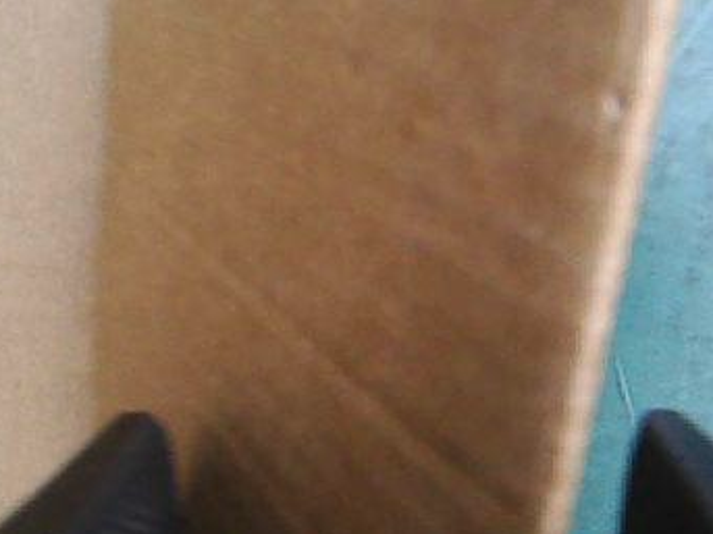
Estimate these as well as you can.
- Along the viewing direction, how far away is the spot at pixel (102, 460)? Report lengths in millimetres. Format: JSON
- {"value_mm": 106}
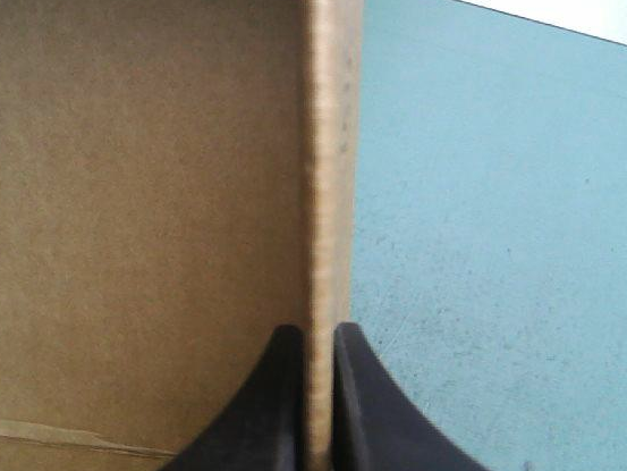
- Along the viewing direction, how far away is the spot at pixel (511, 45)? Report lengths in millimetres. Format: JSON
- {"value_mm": 479}
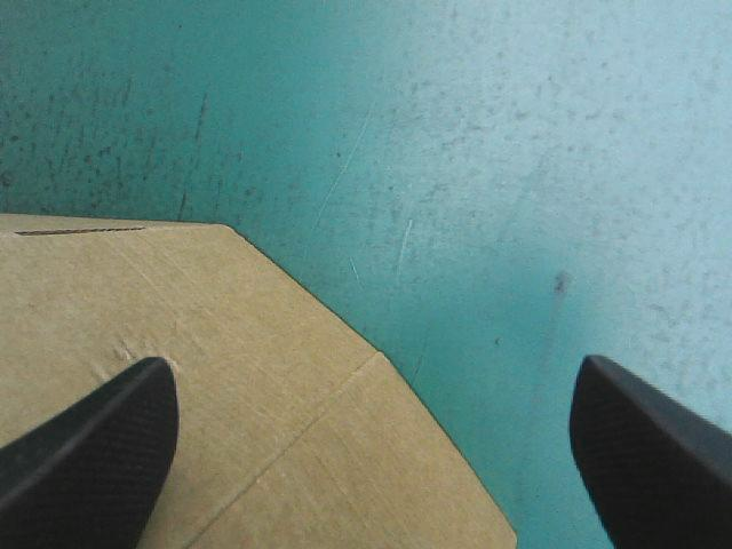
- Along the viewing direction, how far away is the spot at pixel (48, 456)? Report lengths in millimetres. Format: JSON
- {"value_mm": 81}
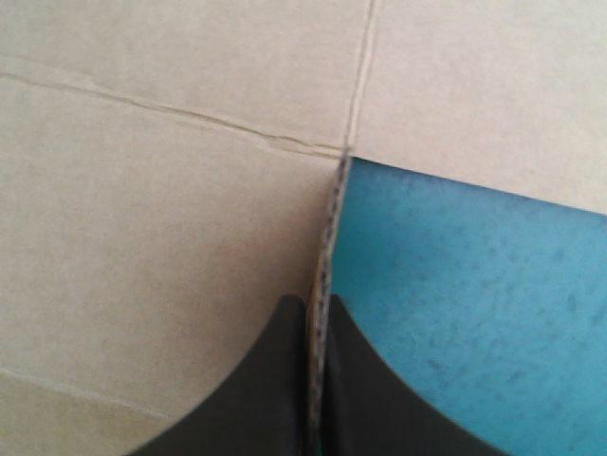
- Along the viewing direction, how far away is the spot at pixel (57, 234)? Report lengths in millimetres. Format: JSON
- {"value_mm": 174}
